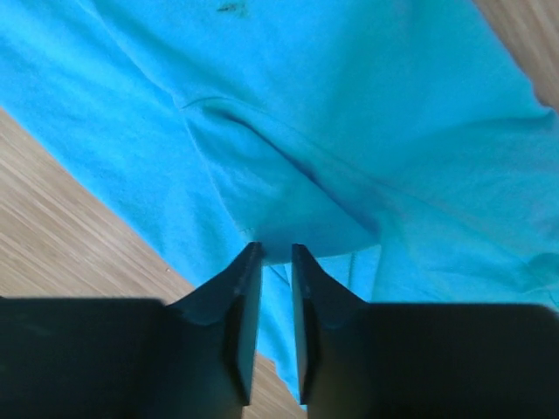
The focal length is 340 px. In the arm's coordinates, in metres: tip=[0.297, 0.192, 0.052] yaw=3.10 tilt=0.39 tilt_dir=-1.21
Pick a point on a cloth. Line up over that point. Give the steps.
Cloth: at (373, 133)
Where the gripper would land: (275, 245)
Offset right in the image ≈ 0.038 m
Offset up in the image ≈ 0.048 m
Image right, in the arm's axes = (cos(yaw), sin(yaw)) = (cos(3.10), sin(3.10)) = (-0.999, 0.042)
Image up, in the arm's axes = (-sin(yaw), cos(yaw)) = (-0.042, -0.999)
Move = offset right * image right + offset up * image up = 0.038 * (-0.999, 0.042) + 0.048 * (-0.042, -0.999) = (-0.040, -0.046) m
New position = tip + move = (0.297, 0.192) + (-0.040, -0.046) = (0.257, 0.146) m
Length of the move = sqrt((-0.040)^2 + (-0.046)^2) = 0.061 m
Lined up before moving (within 0.02 m)? 0.061 >= 0.02, so no
